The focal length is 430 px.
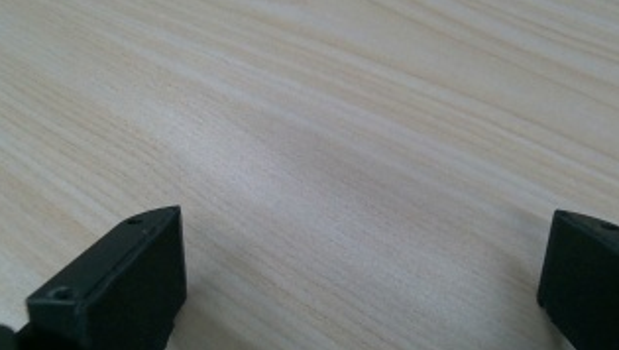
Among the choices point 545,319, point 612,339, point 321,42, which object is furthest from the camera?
point 321,42

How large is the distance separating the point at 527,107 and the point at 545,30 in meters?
0.04

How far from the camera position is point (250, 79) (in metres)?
0.14

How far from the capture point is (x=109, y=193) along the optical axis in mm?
118

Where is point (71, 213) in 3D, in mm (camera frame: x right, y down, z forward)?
(-64, 10, 115)

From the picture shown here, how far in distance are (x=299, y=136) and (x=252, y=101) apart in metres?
0.02

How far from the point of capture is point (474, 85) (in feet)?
0.45

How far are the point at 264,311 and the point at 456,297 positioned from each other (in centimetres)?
4.7

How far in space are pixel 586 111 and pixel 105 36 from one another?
159mm

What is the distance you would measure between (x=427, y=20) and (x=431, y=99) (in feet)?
0.12

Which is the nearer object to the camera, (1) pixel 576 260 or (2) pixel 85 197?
(1) pixel 576 260

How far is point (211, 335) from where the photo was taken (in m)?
0.10

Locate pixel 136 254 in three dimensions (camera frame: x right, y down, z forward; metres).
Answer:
(-0.027, 0.013, 0.068)

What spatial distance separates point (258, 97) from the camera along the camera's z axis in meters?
0.14

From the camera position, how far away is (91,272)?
2.38 inches

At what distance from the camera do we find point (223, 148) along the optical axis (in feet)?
0.41

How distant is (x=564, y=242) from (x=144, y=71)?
128 millimetres

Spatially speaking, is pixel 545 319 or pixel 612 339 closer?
pixel 612 339

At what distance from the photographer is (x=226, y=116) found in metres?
0.13

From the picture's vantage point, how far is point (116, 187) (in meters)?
0.12

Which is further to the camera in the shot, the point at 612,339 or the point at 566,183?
the point at 566,183

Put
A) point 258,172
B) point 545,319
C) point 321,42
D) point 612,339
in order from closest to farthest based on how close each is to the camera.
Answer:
point 612,339, point 545,319, point 258,172, point 321,42

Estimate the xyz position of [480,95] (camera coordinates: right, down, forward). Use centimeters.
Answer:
(5.4, -2.5, 13.4)
